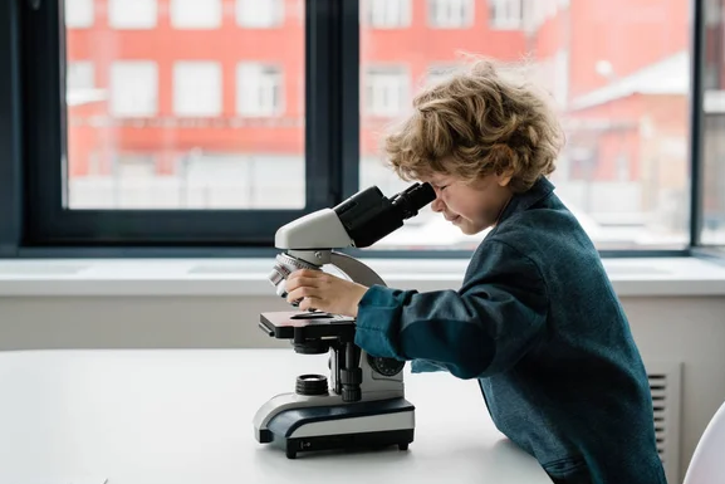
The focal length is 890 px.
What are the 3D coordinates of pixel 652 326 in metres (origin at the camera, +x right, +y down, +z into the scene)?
(0.73, 0.21, 2.26)

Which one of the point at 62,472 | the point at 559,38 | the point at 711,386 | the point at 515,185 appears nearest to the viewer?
the point at 62,472

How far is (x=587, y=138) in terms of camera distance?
8.92ft

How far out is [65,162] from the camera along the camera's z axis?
8.86 feet

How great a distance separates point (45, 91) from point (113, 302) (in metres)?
0.78

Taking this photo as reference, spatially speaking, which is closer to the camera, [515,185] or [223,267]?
[515,185]

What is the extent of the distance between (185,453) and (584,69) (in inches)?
78.2

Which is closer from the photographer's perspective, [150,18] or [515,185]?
[515,185]

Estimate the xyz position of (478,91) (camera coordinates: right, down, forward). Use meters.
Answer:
(0.16, -0.21, 1.23)

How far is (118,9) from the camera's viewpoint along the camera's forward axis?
8.74 ft

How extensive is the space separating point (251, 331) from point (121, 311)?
0.34m

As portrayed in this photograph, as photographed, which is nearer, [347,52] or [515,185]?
[515,185]

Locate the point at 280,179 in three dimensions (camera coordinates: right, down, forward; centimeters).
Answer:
(-25, -19, 271)

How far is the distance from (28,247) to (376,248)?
3.42 ft

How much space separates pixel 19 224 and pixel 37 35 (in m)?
0.56

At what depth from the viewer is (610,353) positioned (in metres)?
1.20

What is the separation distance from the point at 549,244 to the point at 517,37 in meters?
1.65

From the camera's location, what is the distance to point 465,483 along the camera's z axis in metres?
1.03

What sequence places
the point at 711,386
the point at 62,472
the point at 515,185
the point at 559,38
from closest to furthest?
the point at 62,472
the point at 515,185
the point at 711,386
the point at 559,38

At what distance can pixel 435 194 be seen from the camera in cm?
124

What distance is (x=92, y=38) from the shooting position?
2.67m

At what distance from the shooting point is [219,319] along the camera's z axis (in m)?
2.27

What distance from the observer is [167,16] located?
2.67 meters
